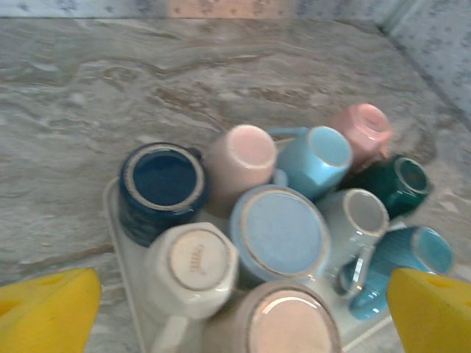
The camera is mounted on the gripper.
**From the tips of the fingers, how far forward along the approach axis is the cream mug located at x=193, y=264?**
0.09 meters.

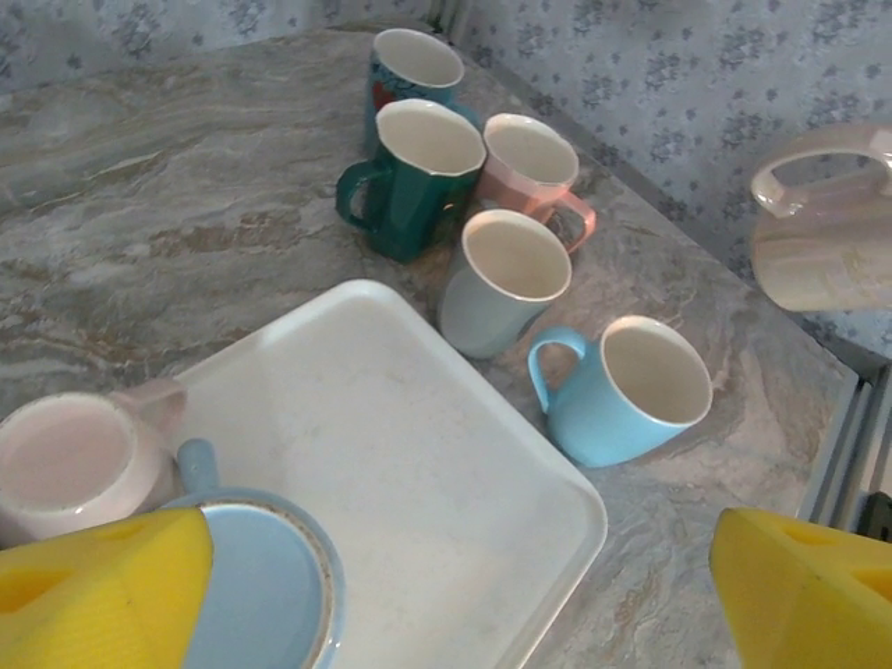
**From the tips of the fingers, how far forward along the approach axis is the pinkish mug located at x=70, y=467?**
0.10 meters.

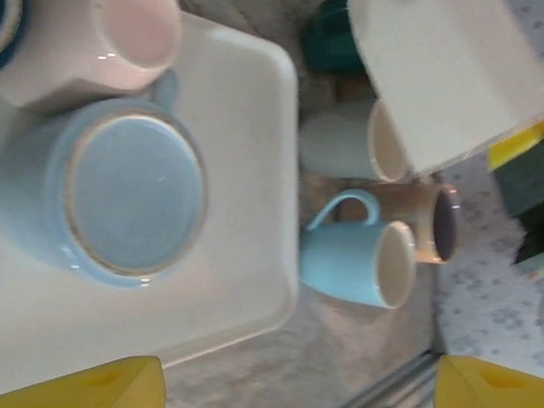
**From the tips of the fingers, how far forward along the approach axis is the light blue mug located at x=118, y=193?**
0.16 meters.

